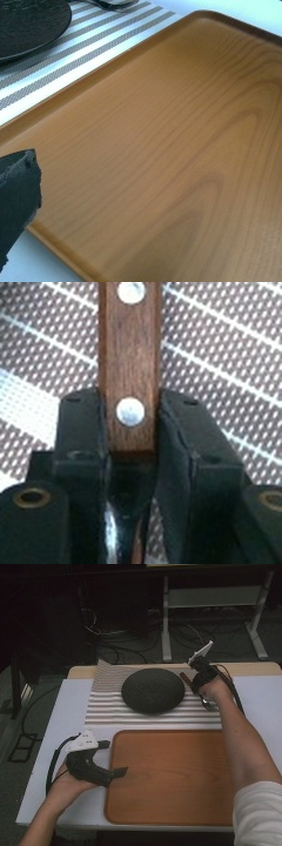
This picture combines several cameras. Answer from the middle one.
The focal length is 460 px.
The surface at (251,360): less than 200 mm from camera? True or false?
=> True.
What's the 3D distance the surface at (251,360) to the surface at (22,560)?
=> Roughly 85 mm.
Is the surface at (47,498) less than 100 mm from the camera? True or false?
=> True.
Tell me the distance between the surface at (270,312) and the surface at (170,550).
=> Roughly 69 mm.
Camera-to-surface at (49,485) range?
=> Roughly 70 mm.
